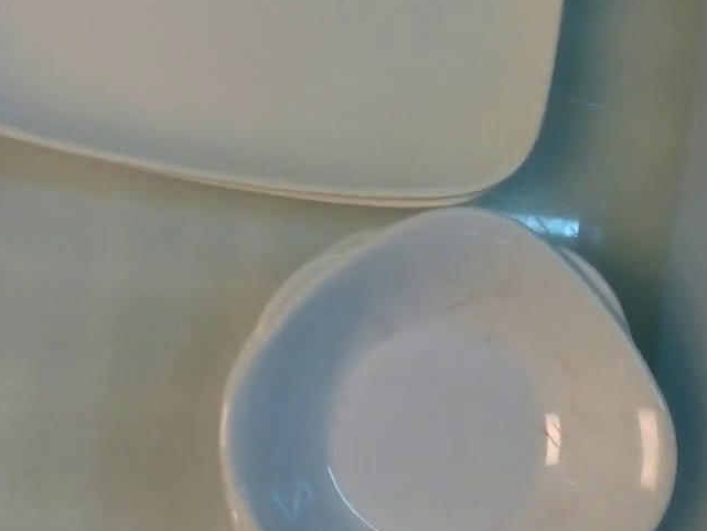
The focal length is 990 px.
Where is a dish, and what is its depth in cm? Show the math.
Pixel: (449, 446)
Endpoints: (225, 402), (662, 402)
Size in pixels = 662 - 225 = 437 px
Actual size ≈ 13.5 cm
Distance from the camera = focal length * actual size / size in pixels = 990 * 13.5 / 437 = 30.6 cm
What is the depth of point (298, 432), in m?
0.302
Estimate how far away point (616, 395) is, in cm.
32.2
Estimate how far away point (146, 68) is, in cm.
33.1
